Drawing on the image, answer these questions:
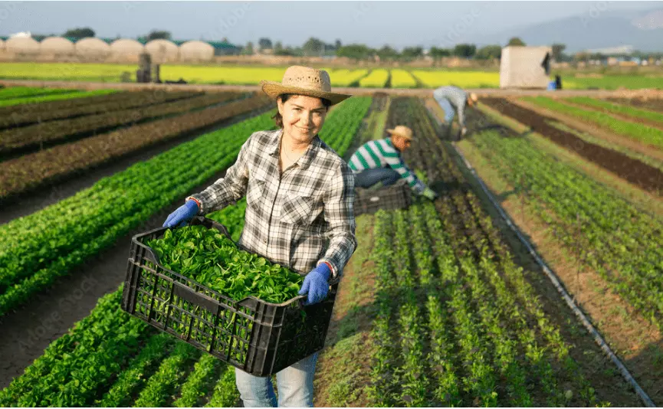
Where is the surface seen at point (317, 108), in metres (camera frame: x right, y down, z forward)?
(-0.07, -0.48, 2.89)

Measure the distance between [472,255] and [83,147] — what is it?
449 inches

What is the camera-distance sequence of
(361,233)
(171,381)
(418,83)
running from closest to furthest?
1. (171,381)
2. (361,233)
3. (418,83)

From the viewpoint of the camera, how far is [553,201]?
11148 mm

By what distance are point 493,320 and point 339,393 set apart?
85.8 inches

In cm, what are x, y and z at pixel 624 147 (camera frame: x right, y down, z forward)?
(966, -188, 1895)

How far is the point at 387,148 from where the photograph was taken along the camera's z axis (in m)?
8.91

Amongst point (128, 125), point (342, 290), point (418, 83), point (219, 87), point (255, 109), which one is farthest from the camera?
point (418, 83)

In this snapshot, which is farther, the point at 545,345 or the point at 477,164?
the point at 477,164

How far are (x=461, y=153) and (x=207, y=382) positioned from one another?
1365 cm

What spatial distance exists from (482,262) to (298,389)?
5.55m

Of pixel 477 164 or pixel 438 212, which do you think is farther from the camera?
pixel 477 164

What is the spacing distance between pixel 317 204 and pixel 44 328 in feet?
15.2

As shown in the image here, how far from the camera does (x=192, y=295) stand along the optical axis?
2641 mm

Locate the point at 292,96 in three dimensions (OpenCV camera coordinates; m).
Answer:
(-0.20, -0.55, 2.89)

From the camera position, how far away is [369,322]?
6.32 metres

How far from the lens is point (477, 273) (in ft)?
24.9

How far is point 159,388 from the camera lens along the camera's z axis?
4.81 meters

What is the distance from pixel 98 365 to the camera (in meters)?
5.00

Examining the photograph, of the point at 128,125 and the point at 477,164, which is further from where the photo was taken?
the point at 128,125

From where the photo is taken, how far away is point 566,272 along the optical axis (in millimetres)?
8180

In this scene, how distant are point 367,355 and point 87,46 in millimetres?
85018

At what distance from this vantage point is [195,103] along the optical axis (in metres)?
30.1
